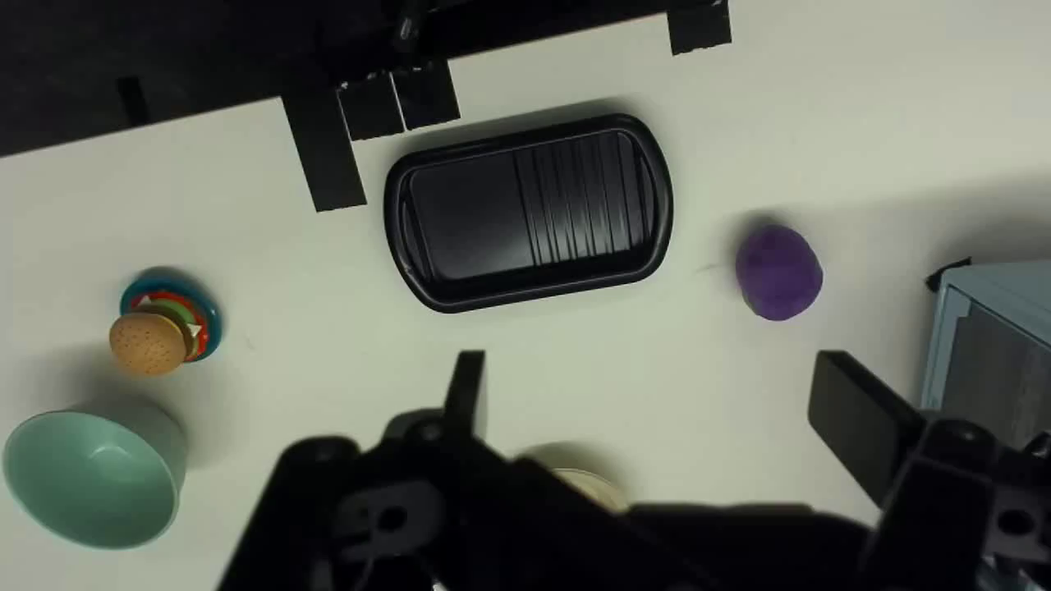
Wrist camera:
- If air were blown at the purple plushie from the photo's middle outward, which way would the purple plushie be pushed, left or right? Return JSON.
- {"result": "right"}
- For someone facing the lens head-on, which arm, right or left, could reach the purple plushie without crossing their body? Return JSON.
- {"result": "left"}
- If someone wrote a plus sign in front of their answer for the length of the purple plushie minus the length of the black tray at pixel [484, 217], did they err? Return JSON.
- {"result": "yes"}
